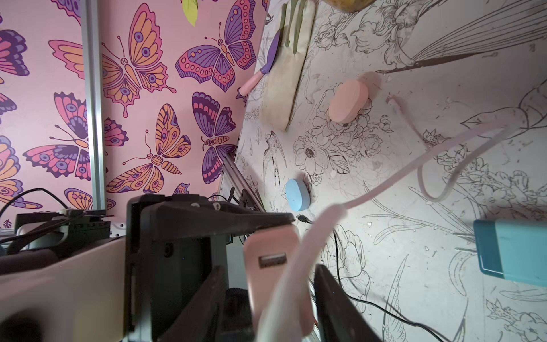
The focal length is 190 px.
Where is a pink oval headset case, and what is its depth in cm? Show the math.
Pixel: (349, 100)
Edges: (335, 94), (361, 109)
Apparent span = √((361 - 335)² + (109 - 94)²) = 30 px
True span ≈ 4.3 cm
Distance = focal length × true span / apparent span = 190 × 4.3 / 30 = 27.2 cm
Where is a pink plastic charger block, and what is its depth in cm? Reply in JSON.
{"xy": [272, 245], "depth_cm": 8.4}
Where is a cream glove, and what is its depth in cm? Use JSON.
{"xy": [284, 88], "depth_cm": 42.6}
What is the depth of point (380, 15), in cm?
26.3
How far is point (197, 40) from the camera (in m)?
0.56
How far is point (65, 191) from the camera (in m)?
0.58
